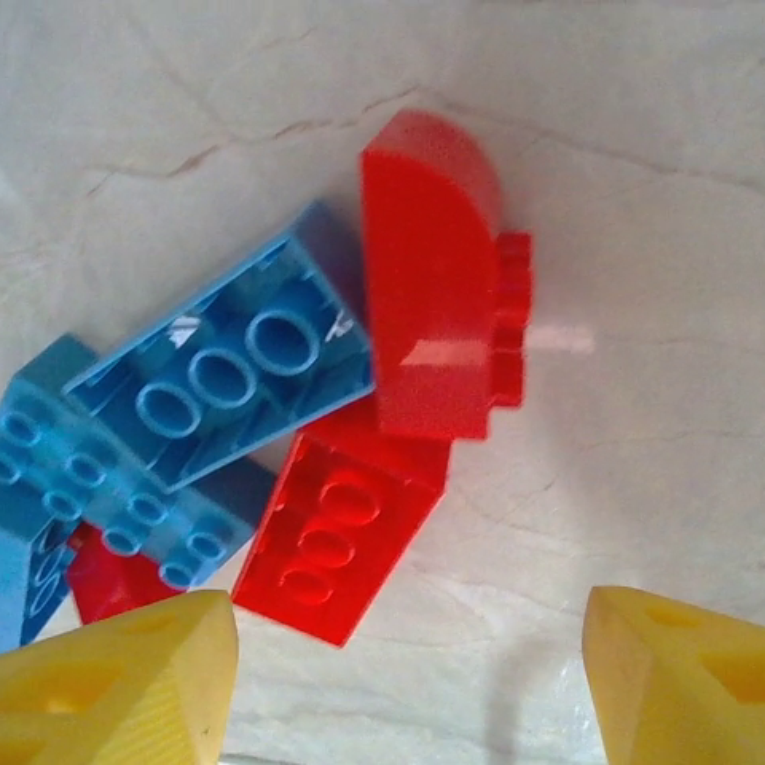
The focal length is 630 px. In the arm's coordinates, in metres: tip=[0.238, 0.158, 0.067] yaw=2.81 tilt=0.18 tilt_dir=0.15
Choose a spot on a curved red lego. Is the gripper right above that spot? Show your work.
Curved red lego: at (429, 305)
Spot straight below the gripper: (435, 468)
Gap right in the image ≈ 0.000 m
Gap up in the image ≈ 0.040 m
Image right, in the arm's axes = (cos(yaw), sin(yaw)) = (cos(2.81), sin(2.81)) = (-0.946, 0.326)
Image up, in the arm's axes = (-sin(yaw), cos(yaw)) = (-0.326, -0.946)
Move = gap right × image right + gap up × image up = 0.000 × (-0.946, 0.326) + 0.040 × (-0.326, -0.946) = (-0.013, -0.038) m
Target = tip + move = (0.238, 0.158) + (-0.013, -0.038) = (0.225, 0.120) m
Length of the move = √((-0.013)² + (-0.038)²) = 0.040 m
Lined up (within 0.02 m)? 0.040 ≥ 0.02, so no
